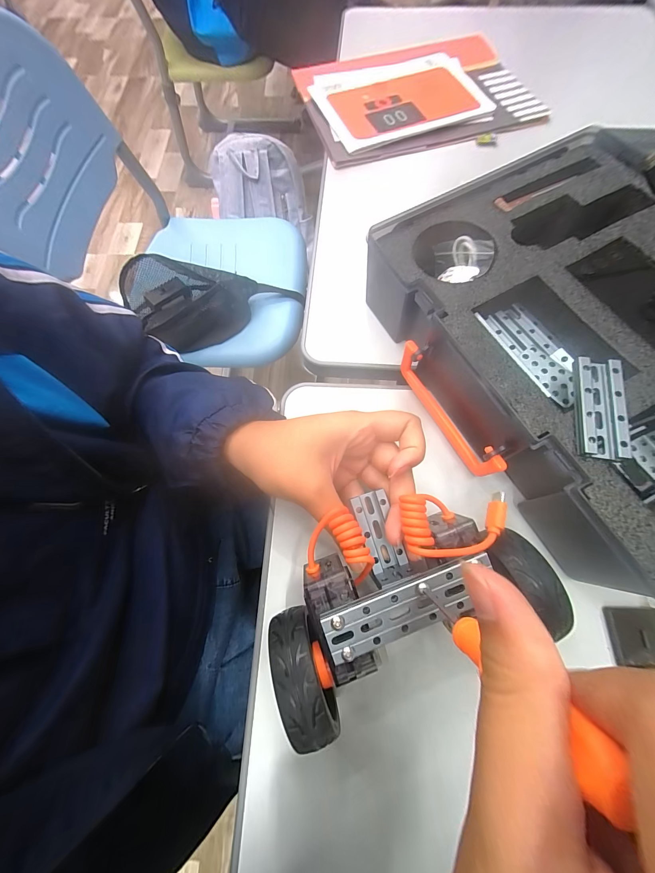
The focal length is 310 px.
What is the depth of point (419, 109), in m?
0.410
